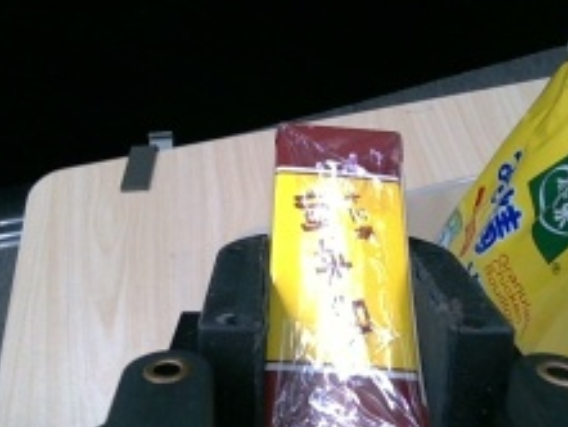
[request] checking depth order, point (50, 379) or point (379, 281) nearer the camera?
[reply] point (379, 281)
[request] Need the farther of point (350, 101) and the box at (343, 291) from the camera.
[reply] point (350, 101)
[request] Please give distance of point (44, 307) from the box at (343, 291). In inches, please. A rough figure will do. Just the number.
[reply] 12
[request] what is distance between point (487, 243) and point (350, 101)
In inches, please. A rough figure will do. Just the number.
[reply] 36
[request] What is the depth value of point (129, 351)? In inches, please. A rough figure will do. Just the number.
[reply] 13
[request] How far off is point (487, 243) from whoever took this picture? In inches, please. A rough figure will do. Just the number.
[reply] 7
